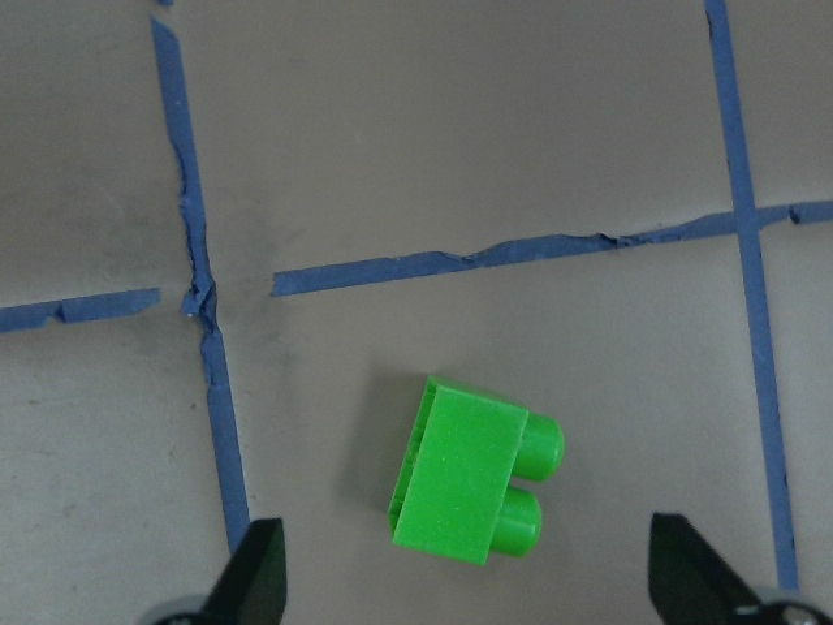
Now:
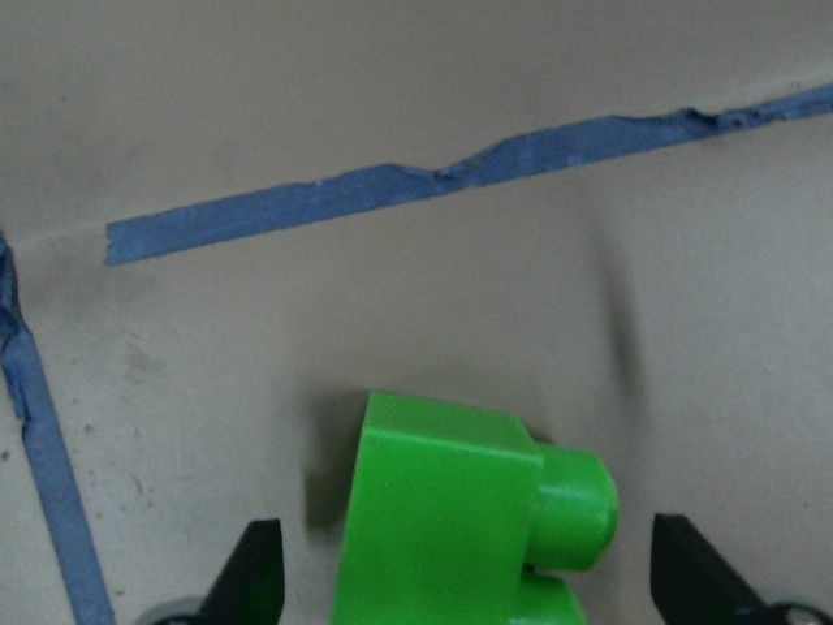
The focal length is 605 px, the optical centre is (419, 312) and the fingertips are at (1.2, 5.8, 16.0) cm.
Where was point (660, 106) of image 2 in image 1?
[586, 231]
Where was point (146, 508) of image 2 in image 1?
[277, 442]
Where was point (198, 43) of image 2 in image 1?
[331, 172]
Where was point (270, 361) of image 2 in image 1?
[360, 357]
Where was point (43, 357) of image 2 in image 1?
[226, 347]
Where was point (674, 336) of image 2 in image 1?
[590, 357]
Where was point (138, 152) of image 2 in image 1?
[297, 234]
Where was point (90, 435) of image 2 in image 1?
[248, 396]
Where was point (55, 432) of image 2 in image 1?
[227, 393]
